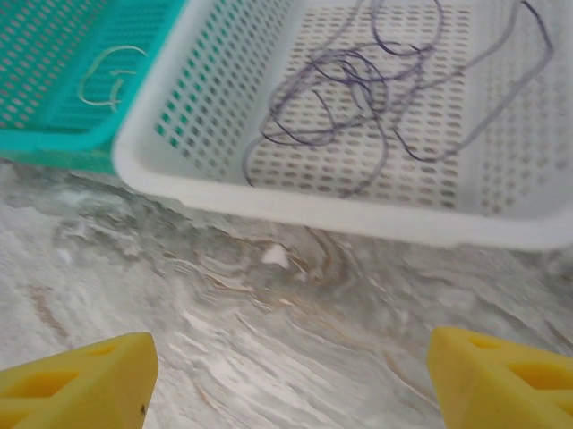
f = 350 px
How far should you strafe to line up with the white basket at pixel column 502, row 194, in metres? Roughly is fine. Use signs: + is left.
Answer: -0.13
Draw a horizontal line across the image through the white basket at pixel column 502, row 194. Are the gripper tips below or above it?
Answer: below
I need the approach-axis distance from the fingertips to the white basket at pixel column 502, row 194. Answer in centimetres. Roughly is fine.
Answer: 13
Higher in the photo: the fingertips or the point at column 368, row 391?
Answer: the fingertips
